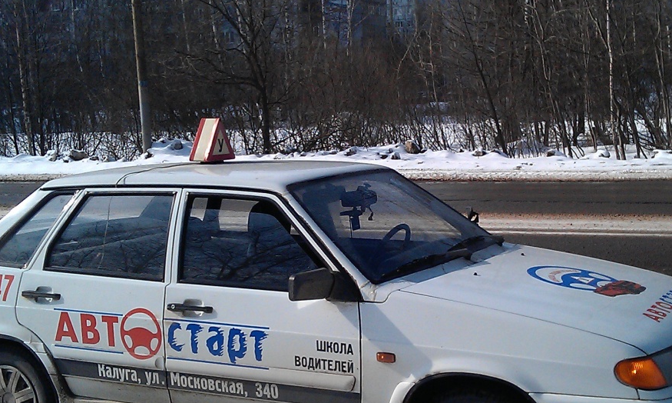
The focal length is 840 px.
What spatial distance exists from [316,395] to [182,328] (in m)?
0.79

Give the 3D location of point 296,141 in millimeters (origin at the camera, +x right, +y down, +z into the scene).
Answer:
(-1391, -2115, 29846)

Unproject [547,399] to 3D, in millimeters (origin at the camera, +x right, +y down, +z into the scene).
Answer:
(865, 807, 3380)

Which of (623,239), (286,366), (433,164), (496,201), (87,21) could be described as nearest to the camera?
(286,366)

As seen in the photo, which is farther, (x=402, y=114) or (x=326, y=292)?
(x=402, y=114)

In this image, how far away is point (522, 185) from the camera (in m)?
16.7

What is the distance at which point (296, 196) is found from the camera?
4304 mm

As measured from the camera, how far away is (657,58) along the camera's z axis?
2418 centimetres

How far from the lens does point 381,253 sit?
420cm

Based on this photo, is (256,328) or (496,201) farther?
(496,201)

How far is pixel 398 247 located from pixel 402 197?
2.16 ft

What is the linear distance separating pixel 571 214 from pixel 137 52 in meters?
17.1

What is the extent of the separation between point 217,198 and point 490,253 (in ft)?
4.90

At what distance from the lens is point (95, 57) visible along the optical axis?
151 ft

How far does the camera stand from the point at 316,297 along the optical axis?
3775 millimetres

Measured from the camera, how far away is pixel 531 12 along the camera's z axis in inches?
1035

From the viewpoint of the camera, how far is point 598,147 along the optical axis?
25.3m

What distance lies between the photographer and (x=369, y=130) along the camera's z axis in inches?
1157

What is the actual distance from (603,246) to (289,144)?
2092 centimetres

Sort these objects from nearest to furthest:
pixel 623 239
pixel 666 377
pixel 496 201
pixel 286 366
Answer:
pixel 666 377 → pixel 286 366 → pixel 623 239 → pixel 496 201

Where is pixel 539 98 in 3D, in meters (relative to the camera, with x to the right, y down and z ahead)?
(6.41, -3.23, 26.35)

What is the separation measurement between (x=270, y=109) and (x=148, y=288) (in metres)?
25.8

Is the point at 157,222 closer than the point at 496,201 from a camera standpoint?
Yes
